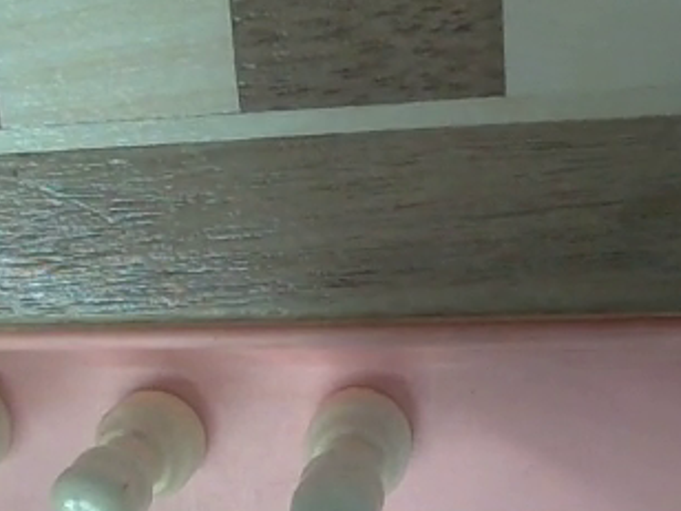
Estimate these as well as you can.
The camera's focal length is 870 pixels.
A string stretched from the spot at x=637, y=368 to the spot at x=91, y=197 would measure 7.8 centimetres.
The z-distance from the camera to the spot at x=472, y=235 is 10.1 centimetres.
The spot at x=34, y=341 lies at a distance from the spot at x=151, y=443 of about 2.4 centimetres.
A straight line from the spot at x=472, y=235 to the spot at x=142, y=306 would be 4.2 centimetres long.
Along the camera's viewing axis, the spot at x=151, y=443 is 12.6 centimetres out.
Of the spot at x=142, y=306 and the spot at x=34, y=341, the more remote from the camera is the spot at x=34, y=341.
